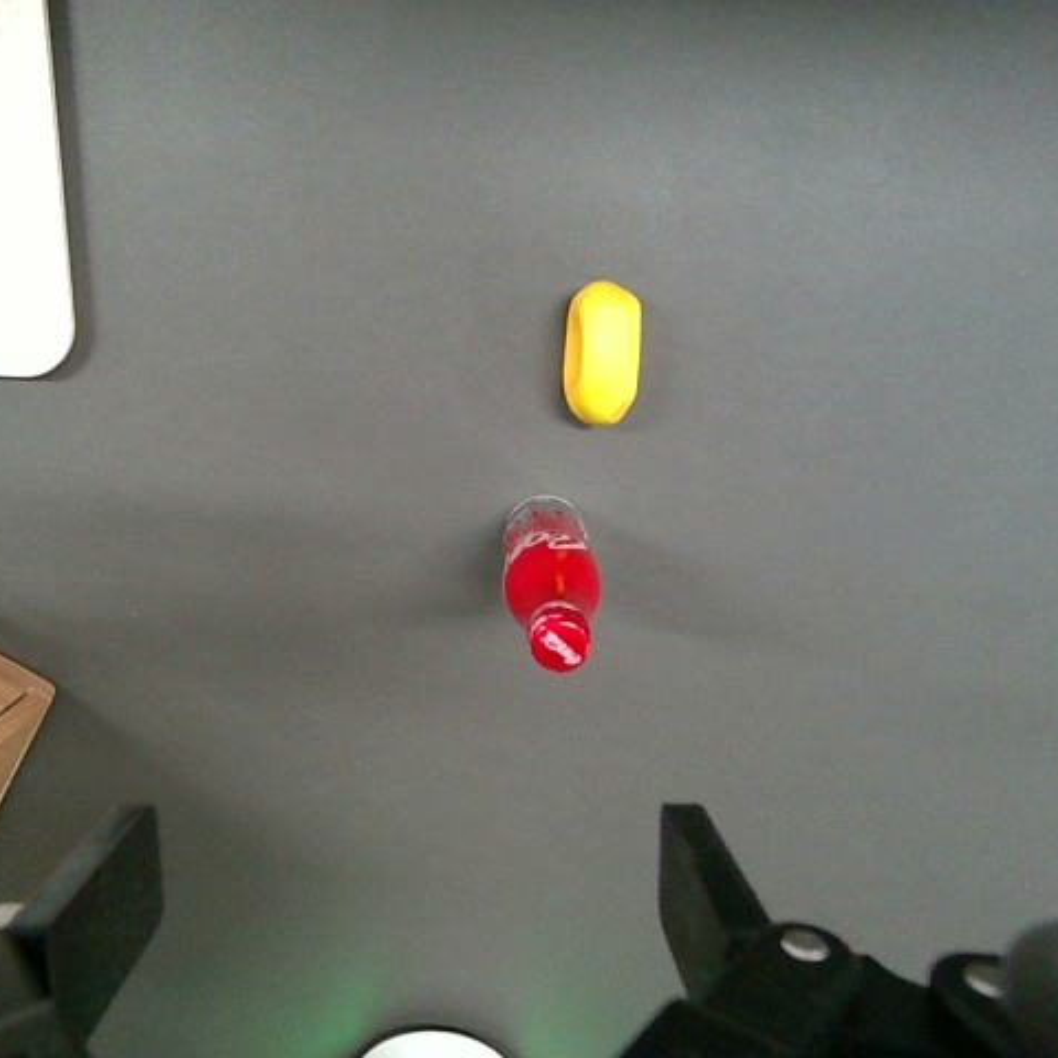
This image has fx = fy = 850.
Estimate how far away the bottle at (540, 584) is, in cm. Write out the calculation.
Actual span ≈ 5.0 cm
Edges: (503, 584), (600, 584)
Span in the image = 600 − 503 = 97 px
Distance from the camera = focal length × actual span / span in the image = 850 × 5.0 / 97 = 43.8 cm
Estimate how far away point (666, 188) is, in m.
0.499
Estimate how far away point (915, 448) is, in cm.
53.2
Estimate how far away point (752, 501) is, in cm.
54.5
